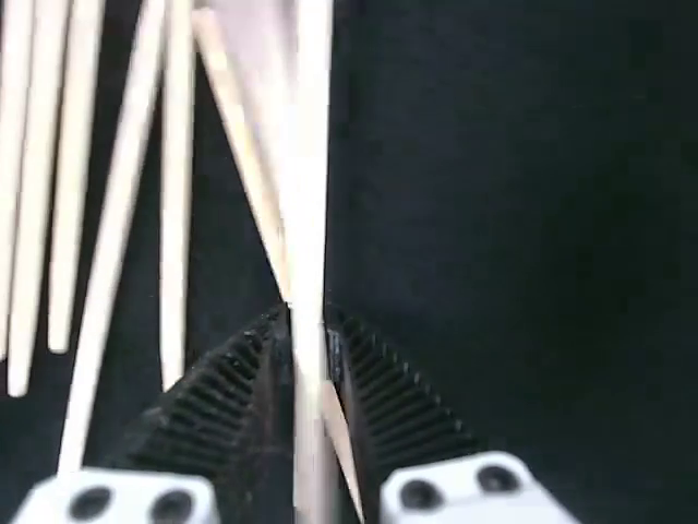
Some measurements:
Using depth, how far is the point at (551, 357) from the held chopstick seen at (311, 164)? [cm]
~9.4 centimetres

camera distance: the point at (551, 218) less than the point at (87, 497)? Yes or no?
No

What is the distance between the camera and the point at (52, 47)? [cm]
~11.5 centimetres

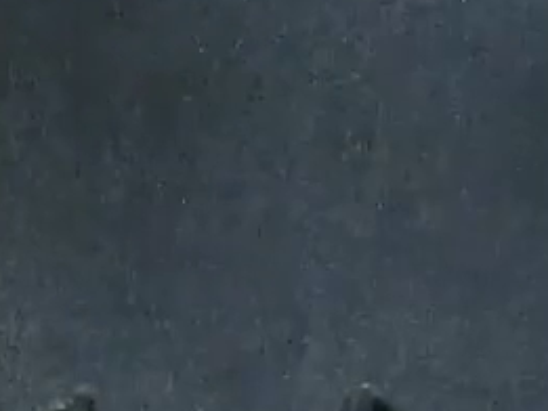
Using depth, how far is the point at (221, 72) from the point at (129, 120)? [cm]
~2.6 centimetres

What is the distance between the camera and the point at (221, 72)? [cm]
~24.3 centimetres

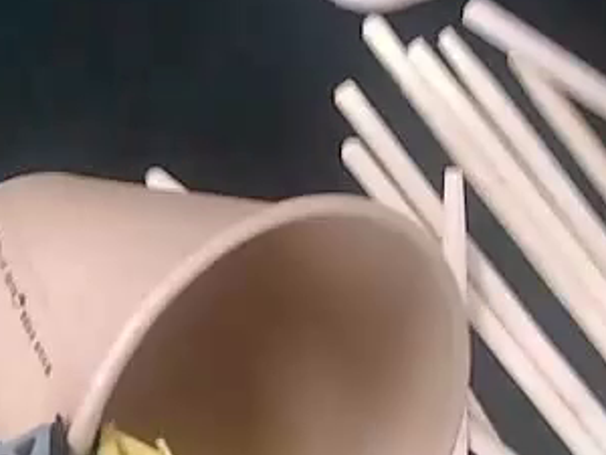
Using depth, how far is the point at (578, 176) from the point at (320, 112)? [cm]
~6.1 centimetres

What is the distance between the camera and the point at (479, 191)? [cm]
~22.8 centimetres

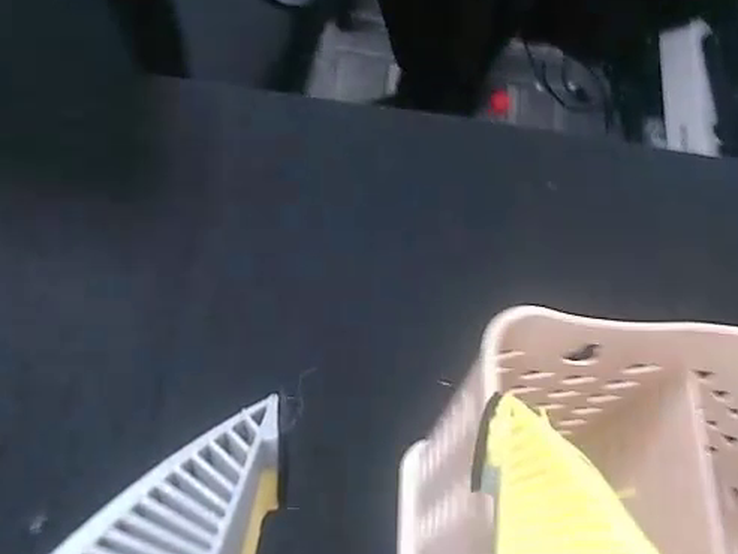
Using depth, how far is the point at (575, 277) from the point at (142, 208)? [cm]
~23.6 centimetres

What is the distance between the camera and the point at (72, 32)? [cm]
~39.5 centimetres

